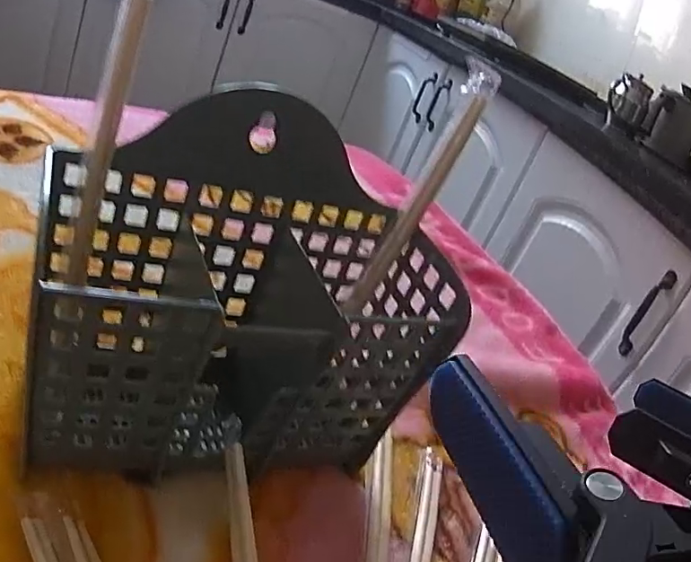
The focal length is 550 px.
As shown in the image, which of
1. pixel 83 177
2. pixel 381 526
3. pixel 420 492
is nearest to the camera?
pixel 83 177

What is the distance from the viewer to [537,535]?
8.2 centimetres

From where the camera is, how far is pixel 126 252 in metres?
0.230

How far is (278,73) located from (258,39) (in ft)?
0.386

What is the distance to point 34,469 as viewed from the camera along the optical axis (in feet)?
0.654

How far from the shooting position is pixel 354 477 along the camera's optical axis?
0.939ft

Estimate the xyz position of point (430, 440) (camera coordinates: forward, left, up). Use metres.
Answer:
(0.334, -0.056, -0.098)

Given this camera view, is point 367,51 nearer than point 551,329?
No

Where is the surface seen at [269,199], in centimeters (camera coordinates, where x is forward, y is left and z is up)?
(24.6, 3.4, 3.7)

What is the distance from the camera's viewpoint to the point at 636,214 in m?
0.693

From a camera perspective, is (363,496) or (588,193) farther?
(588,193)

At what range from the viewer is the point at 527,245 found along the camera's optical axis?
0.899m

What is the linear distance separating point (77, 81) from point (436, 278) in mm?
1445

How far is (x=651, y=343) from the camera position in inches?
25.42

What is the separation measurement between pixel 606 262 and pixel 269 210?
2.095 ft

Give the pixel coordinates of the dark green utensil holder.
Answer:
(236, 313)

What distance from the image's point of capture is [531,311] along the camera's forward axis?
0.540m

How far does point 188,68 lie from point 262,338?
1.419 m
